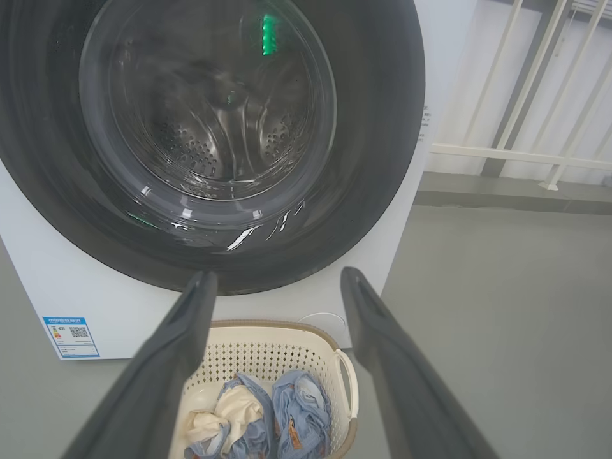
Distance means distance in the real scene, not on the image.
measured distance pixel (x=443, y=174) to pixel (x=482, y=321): 35 inches
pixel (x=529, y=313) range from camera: 33 inches
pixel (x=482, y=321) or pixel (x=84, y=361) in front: pixel (x=84, y=361)
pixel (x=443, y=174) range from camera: 59 inches
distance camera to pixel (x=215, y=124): 16 inches
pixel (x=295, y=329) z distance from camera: 21 inches
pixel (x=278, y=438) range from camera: 18 inches
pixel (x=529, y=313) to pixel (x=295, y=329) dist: 26 inches
